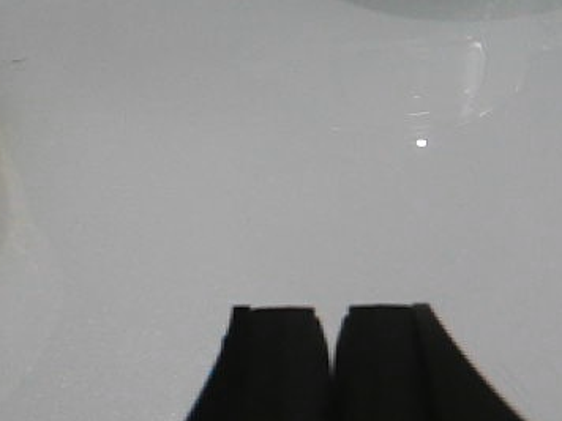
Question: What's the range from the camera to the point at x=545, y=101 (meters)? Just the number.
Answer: 0.412

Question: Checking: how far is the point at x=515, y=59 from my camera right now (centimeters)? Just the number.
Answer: 45.2

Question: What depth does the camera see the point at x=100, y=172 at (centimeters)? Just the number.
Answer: 41.5

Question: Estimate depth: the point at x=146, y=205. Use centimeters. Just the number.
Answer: 38.6

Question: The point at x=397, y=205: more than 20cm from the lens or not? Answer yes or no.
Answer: Yes

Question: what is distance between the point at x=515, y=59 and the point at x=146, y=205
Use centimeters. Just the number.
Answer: 23.3

